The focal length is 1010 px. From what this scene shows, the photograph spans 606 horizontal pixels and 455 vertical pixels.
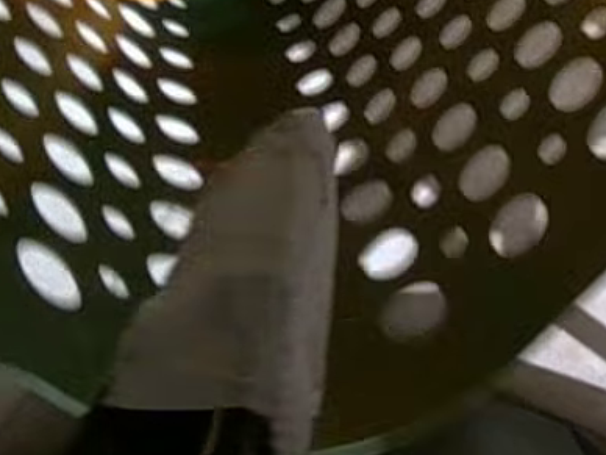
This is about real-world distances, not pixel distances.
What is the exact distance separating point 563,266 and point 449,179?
0.068 m

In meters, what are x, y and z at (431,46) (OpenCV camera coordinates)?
(0.050, -0.070, 0.387)

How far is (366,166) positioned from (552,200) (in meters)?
0.089

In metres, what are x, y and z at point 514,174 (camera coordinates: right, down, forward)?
(0.066, -0.017, 0.313)

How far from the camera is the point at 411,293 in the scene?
0.311 metres

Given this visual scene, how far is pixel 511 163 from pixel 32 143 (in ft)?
0.491

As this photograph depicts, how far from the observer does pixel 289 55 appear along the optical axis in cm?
45.3

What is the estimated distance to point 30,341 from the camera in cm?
26.6

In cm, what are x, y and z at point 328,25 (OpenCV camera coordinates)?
(1.2, -8.9, 44.8)

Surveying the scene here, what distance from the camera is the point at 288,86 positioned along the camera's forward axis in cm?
43.2

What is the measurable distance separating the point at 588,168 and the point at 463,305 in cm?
5.5

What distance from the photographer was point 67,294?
292 millimetres

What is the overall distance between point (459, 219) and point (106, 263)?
10.8 centimetres

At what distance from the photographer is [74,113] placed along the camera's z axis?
0.358 metres

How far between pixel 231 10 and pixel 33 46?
0.477 ft

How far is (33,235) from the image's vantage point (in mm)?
299

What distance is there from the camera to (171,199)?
0.358 meters

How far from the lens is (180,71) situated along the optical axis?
0.434m
